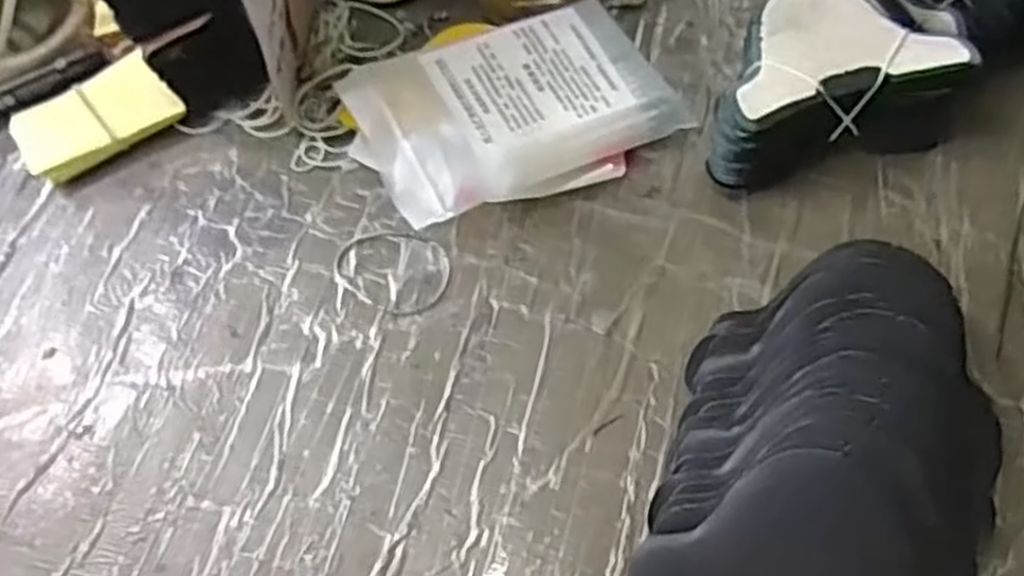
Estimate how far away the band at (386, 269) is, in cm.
45.8
